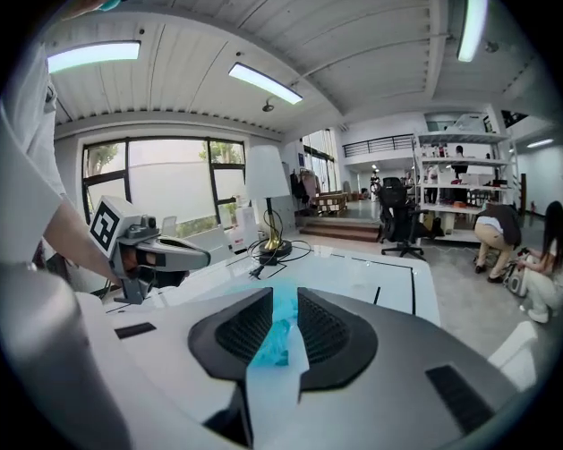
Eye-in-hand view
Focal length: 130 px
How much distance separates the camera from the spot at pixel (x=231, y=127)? 98.3 inches
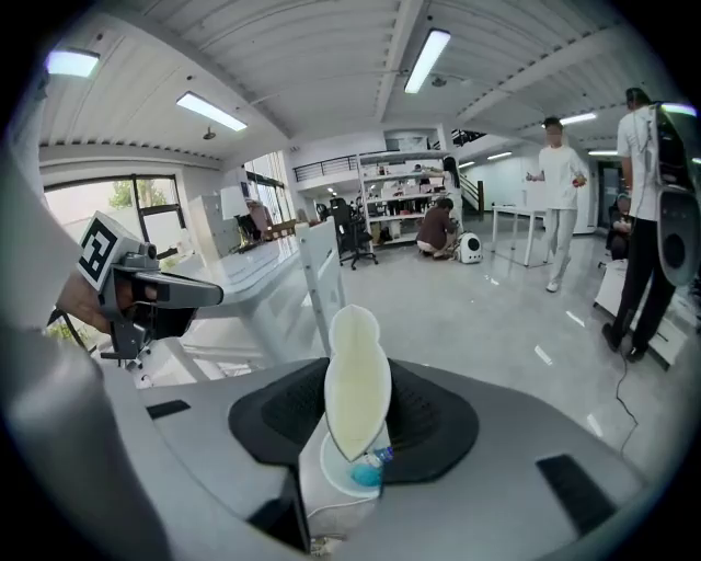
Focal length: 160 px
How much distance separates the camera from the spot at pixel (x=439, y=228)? 82.8 inches
